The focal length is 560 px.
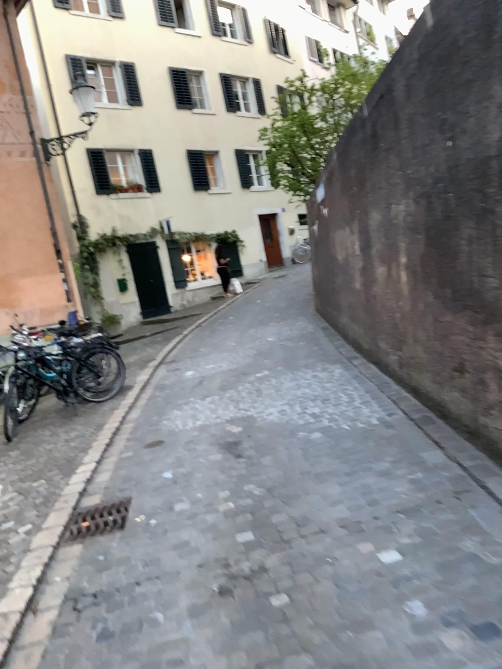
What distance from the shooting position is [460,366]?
352cm

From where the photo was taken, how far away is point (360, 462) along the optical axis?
3.52 meters

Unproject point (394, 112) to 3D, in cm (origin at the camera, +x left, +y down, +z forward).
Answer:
(-116, -172, 444)

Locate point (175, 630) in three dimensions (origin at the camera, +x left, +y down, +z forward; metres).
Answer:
(0.31, 1.25, 2.30)

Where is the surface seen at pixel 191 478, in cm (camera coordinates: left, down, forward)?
(41, 105, 385)

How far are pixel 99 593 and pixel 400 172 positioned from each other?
3.61 m

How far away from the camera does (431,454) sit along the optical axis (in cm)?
340

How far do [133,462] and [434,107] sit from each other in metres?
3.36

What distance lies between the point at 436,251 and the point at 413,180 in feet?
2.19

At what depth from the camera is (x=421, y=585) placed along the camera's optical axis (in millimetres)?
2225

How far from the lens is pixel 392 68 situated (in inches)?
175

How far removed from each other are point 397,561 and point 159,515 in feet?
5.07

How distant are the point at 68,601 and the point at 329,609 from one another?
1.27 meters

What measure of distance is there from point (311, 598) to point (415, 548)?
1.75 ft

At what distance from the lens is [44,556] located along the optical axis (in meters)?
3.12

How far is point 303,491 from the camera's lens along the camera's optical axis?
3295 millimetres

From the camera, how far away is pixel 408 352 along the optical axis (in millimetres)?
4648

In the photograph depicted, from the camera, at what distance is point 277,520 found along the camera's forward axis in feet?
9.90
